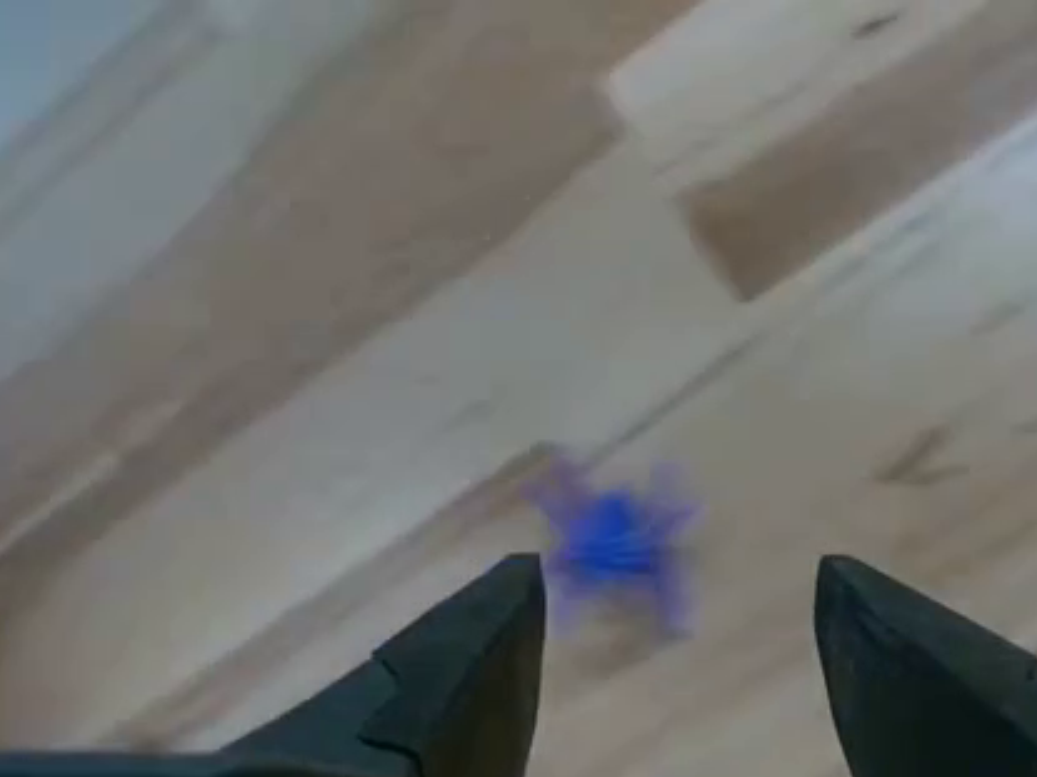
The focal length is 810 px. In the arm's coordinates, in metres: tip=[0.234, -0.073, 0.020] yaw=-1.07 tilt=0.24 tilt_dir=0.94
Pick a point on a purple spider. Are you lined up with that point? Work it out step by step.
Purple spider: pixel (615, 540)
Going straight down, the gripper lands at: (693, 538)
Gap right in the picture ≈ -0.014 m
Gap up in the picture ≈ 0.000 m
Picture right, in the arm's axes = (cos(yaw), sin(yaw)) = (cos(-1.07), sin(-1.07)) = (0.480, -0.877)
Picture up, in the arm's axes = (-sin(yaw), cos(yaw)) = (0.877, 0.480)
Move = gap right · picture right + gap up · picture up = -0.014 · (0.480, -0.877) + 0.000 · (0.877, 0.480) = (-0.007, 0.012) m
Target = tip + move = (0.234, -0.073) + (-0.007, 0.012) = (0.227, -0.061) m
Distance to move = √((-0.007)² + 0.012²) = 0.014 m
Lined up (within 0.02 m)? 0.014 < 0.02, so yes
